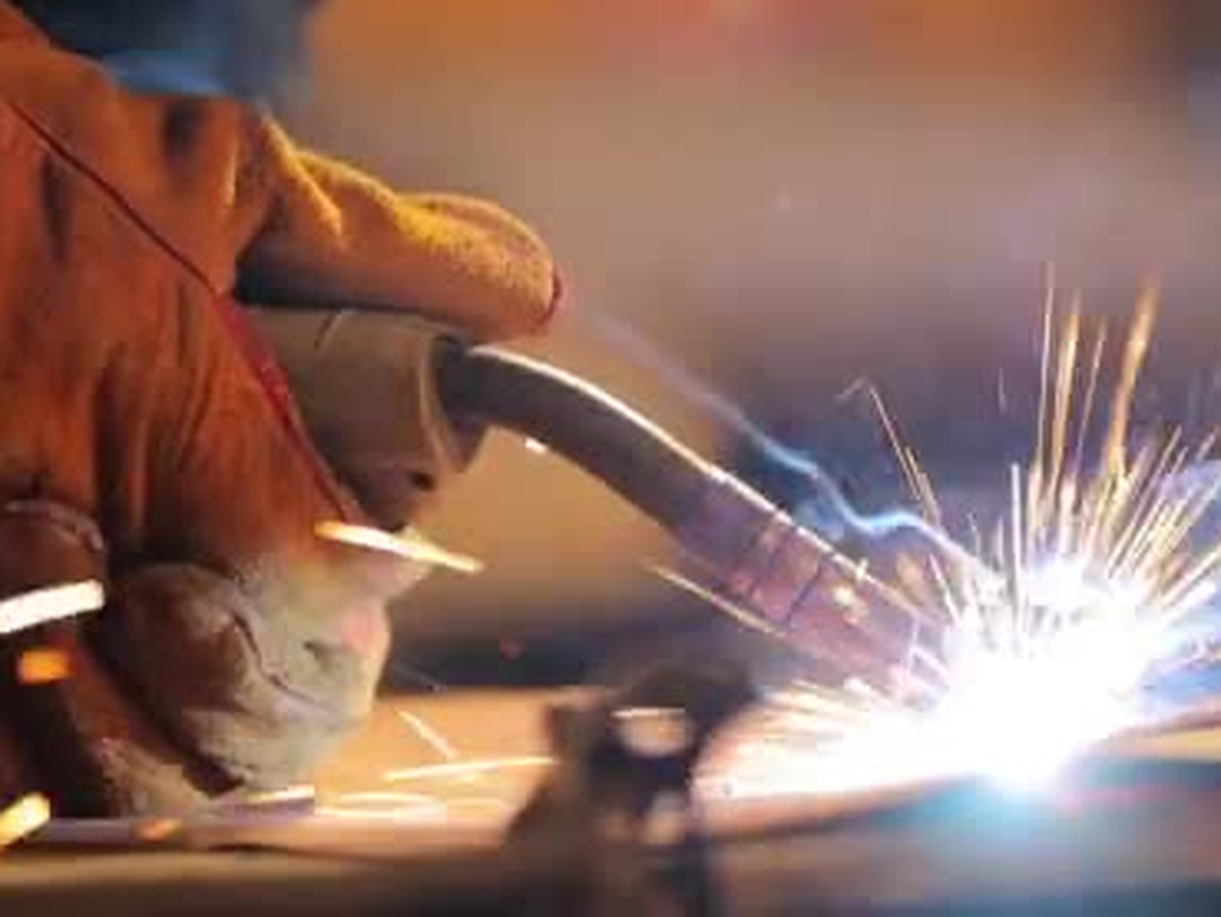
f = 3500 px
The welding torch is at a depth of 910 mm.
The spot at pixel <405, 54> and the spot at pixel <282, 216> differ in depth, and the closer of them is the spot at pixel <282, 216>.
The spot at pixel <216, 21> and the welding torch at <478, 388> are 179 mm apart.
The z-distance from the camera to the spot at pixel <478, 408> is 912 mm.
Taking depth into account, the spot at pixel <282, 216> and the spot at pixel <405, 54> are 172 mm apart.
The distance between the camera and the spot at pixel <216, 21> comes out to 1023 mm.
